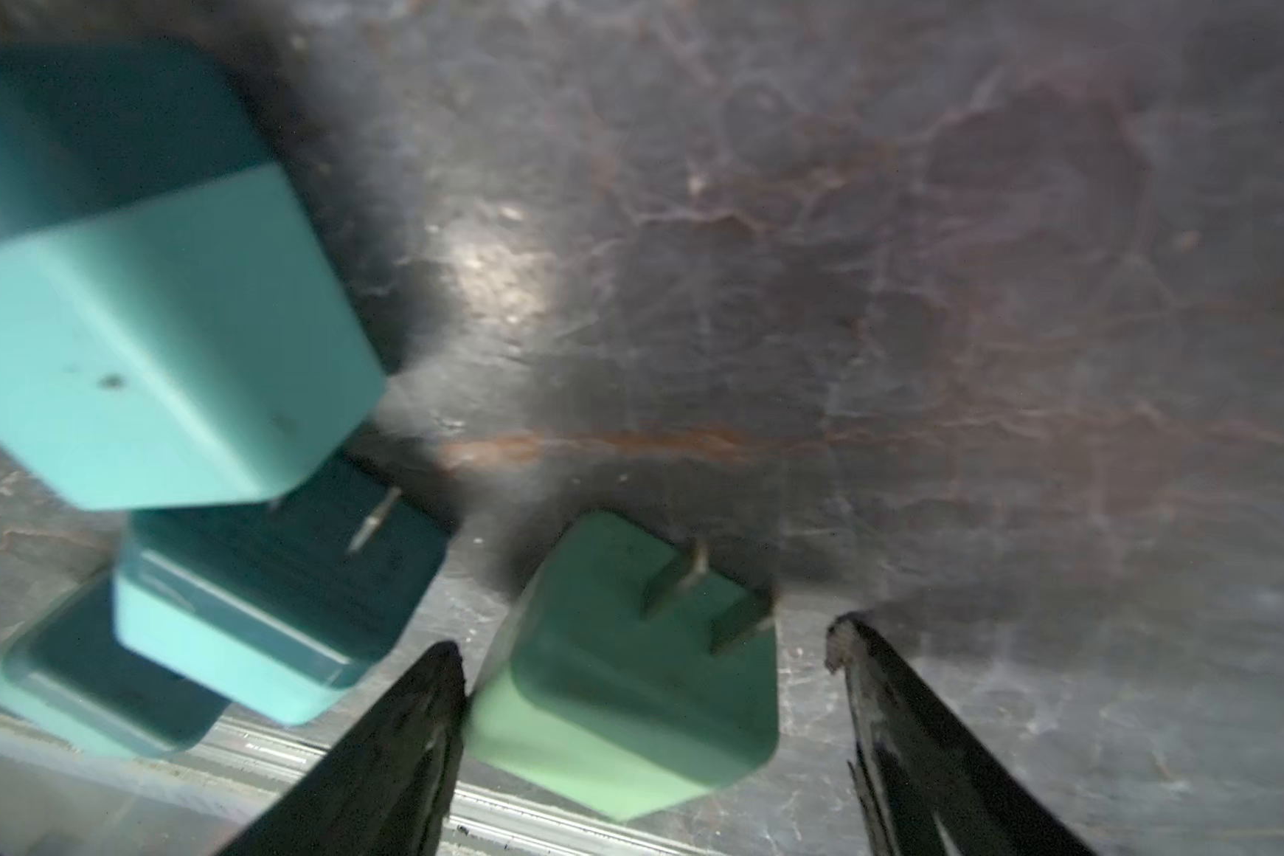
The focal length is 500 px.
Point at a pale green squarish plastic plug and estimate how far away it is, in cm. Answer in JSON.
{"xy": [625, 710], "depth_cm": 7.8}
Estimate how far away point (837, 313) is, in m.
0.064
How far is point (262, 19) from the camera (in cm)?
5.7
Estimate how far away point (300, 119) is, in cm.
6.2
